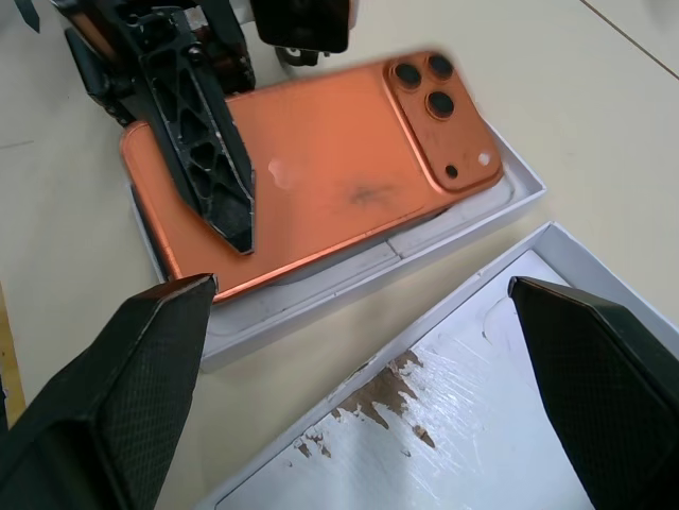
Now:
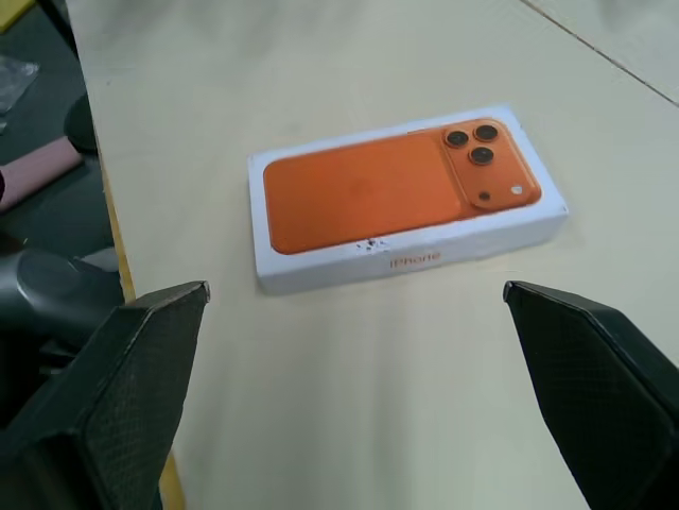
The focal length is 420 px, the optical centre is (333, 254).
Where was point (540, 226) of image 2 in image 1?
hidden
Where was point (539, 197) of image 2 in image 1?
moved
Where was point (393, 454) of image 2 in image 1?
out of view
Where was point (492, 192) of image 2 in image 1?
moved
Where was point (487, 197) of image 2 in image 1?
moved
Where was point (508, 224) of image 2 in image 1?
hidden
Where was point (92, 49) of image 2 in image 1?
out of view
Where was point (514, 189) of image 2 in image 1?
moved
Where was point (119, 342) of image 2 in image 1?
on the gripper
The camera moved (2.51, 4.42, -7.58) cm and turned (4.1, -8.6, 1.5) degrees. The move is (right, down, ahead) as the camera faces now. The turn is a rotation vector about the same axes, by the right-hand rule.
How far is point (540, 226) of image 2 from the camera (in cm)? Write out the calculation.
Match in image 1: hidden, so can't triangulate
Estimated depth ≈ 22.3 cm
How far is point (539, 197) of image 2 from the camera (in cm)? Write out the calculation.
Match in image 1: it moved, so can't triangulate
Estimated depth ≈ 22.1 cm
